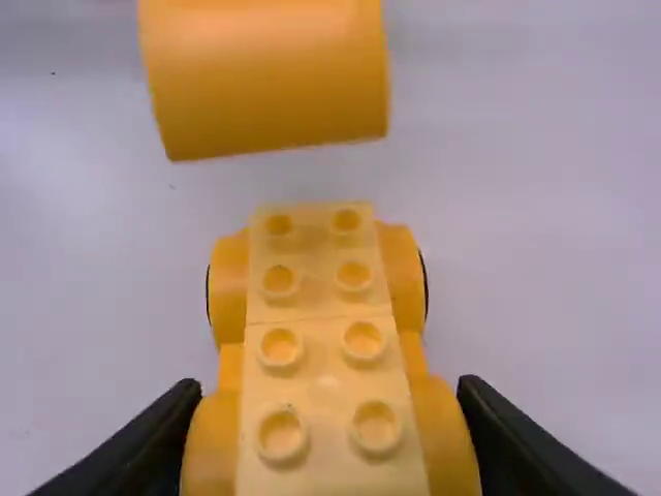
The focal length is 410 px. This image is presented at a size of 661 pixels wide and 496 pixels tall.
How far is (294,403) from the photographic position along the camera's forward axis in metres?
0.07

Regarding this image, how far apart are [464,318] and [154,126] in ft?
0.58

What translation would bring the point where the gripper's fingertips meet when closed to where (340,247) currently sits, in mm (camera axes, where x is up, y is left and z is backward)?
(36, -1, -4)

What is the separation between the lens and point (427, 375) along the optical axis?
0.290 ft

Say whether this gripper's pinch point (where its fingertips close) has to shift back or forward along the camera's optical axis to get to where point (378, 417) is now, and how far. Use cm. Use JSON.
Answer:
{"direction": "back", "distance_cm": 2.1}

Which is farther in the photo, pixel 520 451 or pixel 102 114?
pixel 102 114

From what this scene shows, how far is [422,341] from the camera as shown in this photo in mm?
127

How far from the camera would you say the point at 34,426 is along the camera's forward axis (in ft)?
0.36

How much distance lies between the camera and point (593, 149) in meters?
0.19

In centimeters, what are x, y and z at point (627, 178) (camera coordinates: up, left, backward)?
(3.3, -13.0, -17.7)

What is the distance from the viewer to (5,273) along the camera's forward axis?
0.476 ft

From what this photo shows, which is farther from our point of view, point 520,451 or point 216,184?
point 216,184

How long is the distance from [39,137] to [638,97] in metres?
0.32

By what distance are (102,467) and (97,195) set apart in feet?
0.47

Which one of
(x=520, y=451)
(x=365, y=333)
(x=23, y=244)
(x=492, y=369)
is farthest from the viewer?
(x=23, y=244)

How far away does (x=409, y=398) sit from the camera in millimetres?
77

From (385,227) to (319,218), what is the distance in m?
0.02

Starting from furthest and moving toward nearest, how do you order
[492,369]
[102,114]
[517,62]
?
[517,62]
[102,114]
[492,369]

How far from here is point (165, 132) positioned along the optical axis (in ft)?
0.21

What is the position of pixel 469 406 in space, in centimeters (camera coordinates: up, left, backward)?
(-3.3, -3.0, -8.7)

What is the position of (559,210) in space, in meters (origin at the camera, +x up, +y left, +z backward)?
(0.017, -0.093, -0.164)

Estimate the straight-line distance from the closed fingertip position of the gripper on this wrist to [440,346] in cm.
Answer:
4.5

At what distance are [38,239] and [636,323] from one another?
0.22 meters

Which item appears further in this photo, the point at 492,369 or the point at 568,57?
the point at 568,57

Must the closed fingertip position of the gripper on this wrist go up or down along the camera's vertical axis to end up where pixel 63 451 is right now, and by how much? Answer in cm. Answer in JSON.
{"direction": "down", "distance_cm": 1.8}

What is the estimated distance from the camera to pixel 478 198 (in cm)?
16.9

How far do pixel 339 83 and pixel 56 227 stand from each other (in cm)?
14.9
